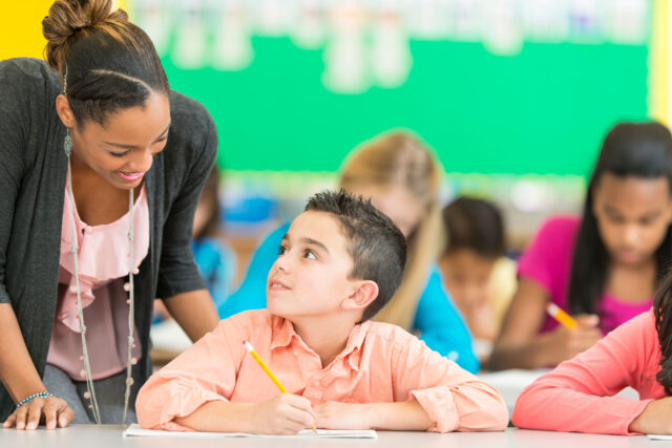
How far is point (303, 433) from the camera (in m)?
2.365
